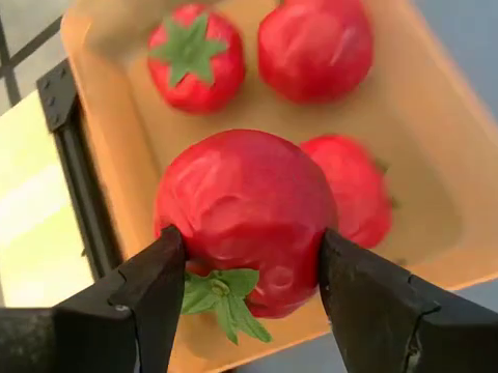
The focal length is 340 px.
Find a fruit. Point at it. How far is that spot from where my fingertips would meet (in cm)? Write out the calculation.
Where the fingertips would meet: pixel (243, 248), depth ≈ 11.0 cm
Fruit: pixel (196, 53), depth ≈ 20.5 cm
Forward = object depth - fingertip depth = 20.5 - 11.0 = 9.5 cm
Right of the fingertips ≈ -2.0 cm
Down from the fingertips ≈ -10.3 cm
Total distance = sqrt(forward^2 + right^2 + down^2) = sqrt(9.5^2 + (-2.0)^2 + (-10.3)^2) = 14.2 cm
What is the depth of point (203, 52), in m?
0.204
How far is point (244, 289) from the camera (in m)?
0.102
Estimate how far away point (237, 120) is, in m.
0.255
